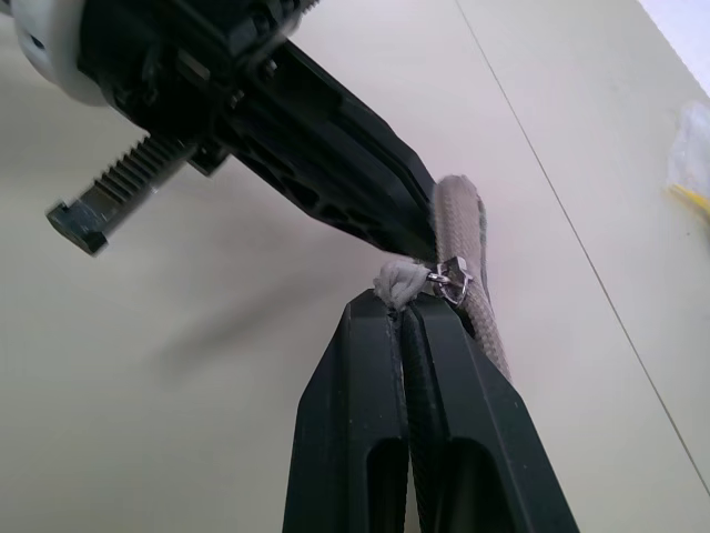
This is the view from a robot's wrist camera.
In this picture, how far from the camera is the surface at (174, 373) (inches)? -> 5.7in
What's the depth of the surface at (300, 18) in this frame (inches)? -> 4.6in
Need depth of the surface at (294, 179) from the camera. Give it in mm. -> 120mm
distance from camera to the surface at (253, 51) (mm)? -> 102mm
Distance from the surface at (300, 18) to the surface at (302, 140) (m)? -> 0.034m
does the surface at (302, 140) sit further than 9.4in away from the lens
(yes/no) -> no
